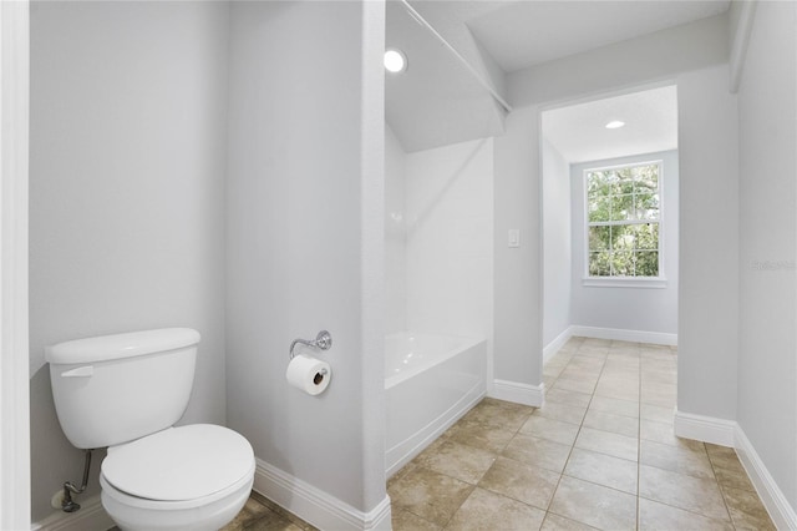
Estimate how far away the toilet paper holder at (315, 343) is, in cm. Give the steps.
Opposite edges: (289, 348), (332, 338)
Real span ≈ 16.6 cm
Span in pixels = sqrt((332 - 289)^2 + (348 - 338)^2) = 44 px
Focal length ≈ 380 px
Depth = focal length * real span / span in pixels = 380 * 16.6 / 44 = 143.4 cm
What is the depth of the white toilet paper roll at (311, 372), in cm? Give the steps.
Opposite edges: (287, 365), (330, 382)
Real span ≈ 16.5 cm
Span in pixels = sqrt((330 - 287)^2 + (382 - 365)^2) = 46 px
Depth = focal length * real span / span in pixels = 380 * 16.5 / 46 = 136.3 cm
